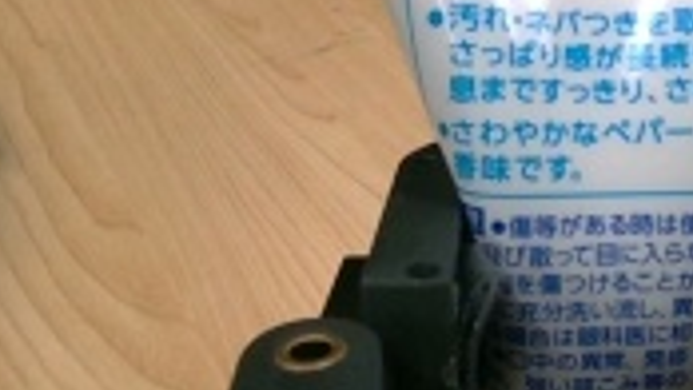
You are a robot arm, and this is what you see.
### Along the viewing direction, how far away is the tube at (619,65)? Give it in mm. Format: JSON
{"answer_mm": 75}

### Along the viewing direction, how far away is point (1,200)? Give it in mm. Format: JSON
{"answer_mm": 390}

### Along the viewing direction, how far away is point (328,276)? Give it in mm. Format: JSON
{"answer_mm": 350}

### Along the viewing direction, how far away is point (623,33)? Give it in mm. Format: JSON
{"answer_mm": 74}

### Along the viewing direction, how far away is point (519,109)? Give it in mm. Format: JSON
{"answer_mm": 78}

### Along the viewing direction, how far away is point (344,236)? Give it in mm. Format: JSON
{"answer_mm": 364}

